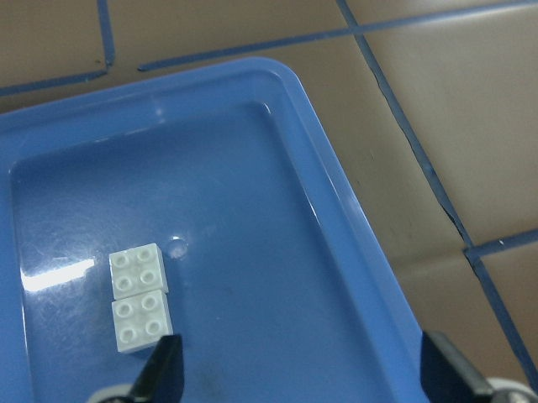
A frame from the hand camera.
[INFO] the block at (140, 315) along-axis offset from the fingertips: 8.6 cm
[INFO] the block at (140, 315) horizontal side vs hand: left
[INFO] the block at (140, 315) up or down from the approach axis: down
